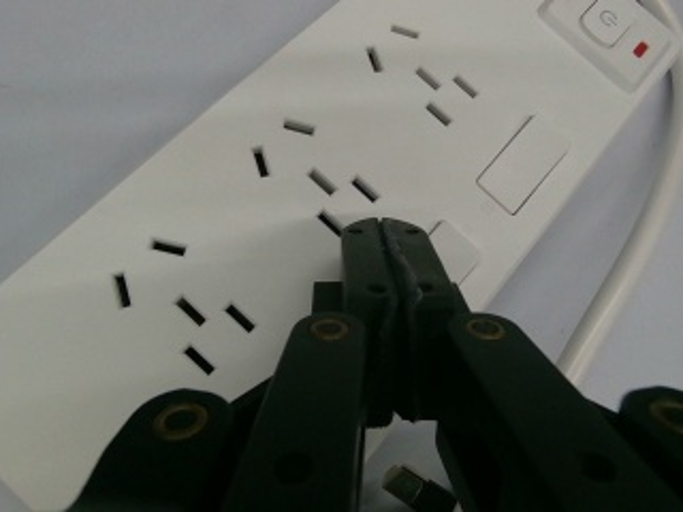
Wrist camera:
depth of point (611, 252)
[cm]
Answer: ~15.4 cm.
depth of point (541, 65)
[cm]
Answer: ~13.6 cm.
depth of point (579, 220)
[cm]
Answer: ~15.4 cm.
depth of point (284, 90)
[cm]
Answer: ~12.2 cm.
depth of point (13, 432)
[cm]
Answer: ~9.5 cm.
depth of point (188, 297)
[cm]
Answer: ~10.6 cm.
